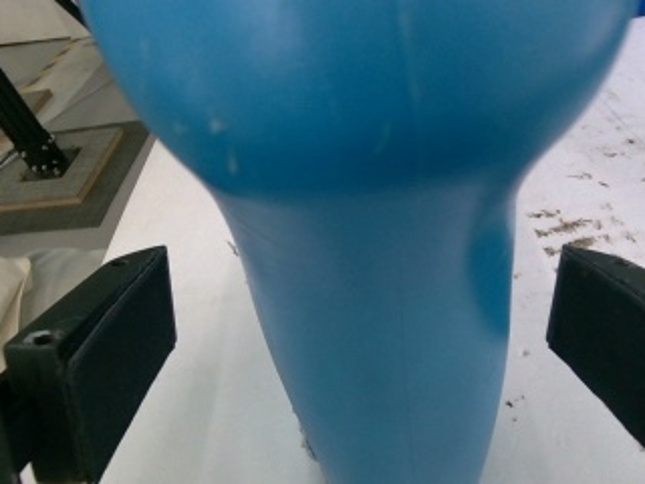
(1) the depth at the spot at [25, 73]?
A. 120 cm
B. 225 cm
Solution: B
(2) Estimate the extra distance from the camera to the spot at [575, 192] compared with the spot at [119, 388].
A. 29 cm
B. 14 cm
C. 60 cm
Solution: B
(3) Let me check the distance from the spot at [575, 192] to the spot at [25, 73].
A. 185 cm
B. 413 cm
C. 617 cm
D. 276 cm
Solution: D
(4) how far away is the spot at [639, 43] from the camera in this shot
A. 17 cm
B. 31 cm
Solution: B
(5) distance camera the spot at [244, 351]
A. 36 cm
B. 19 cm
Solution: B
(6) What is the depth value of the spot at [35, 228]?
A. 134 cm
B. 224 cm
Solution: A
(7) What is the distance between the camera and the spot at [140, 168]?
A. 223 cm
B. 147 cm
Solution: B
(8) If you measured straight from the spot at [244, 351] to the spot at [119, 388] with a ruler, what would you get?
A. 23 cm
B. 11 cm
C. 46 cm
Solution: B
